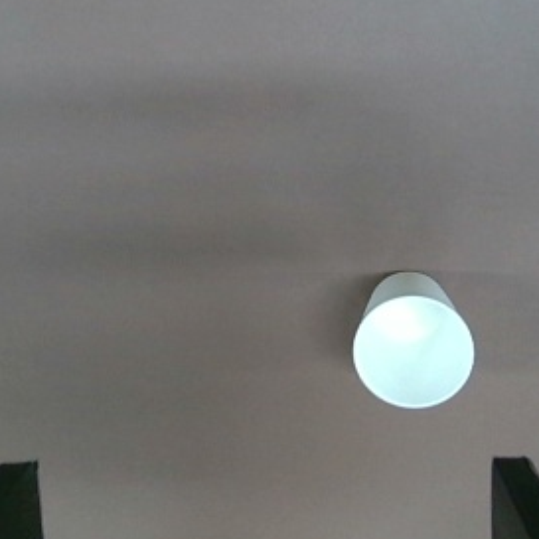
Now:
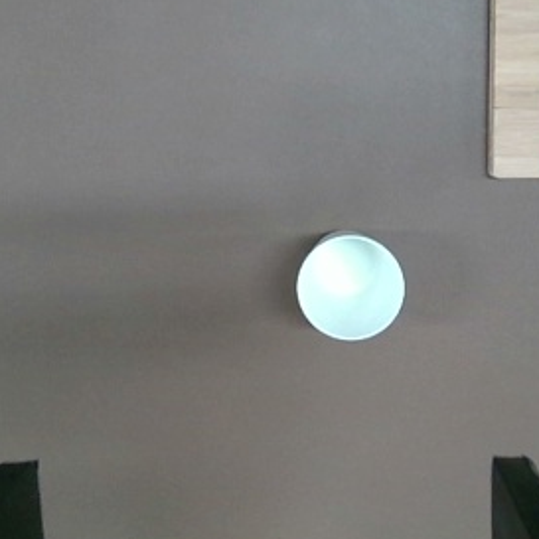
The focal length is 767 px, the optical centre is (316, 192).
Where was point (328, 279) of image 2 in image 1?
[388, 341]
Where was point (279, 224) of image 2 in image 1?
[336, 263]
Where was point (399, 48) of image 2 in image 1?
[476, 69]
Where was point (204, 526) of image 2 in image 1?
out of view
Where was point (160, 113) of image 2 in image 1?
[205, 141]
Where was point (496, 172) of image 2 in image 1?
out of view
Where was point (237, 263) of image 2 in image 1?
[290, 304]
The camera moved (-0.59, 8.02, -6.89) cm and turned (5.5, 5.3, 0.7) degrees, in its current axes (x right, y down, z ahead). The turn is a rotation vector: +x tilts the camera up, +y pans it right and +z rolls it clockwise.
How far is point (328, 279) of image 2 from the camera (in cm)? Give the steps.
In image 1: (388, 341)
Lens distortion: small
Corrected for the turn = (388, 341) rotated by (-5.5, -5.3, -0.7) degrees = (320, 418)
Shift in y = 418 - 279 = 139 px
Pixels from centre = 418 - 192 = 226 px
Depth = (focal length * move down - pixels from centre * move ahead) / shift = (767 * 8.02 - 226 * (-6.89)) / 139 = (6151.34 - (-1557.14)) / 139 = 7708.48 / 139 = 55.5 cm
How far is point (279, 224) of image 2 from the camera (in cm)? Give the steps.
In image 1: (336, 263)
Lens distortion: small
Corrected for the turn = (336, 263) rotated by (-5.5, -5.3, -0.7) degrees = (266, 339)
Shift in y = 339 - 224 = 115 px
Pixels from centre = 339 - 192 = 147 px
Depth = (focal length * move down - pixels from centre * move ahead) / shift = (767 * 8.02 - 147 * (-6.89)) / 115 = (6151.34 - (-1012.83)) / 115 = 7164.17 / 115 = 62.3 cm
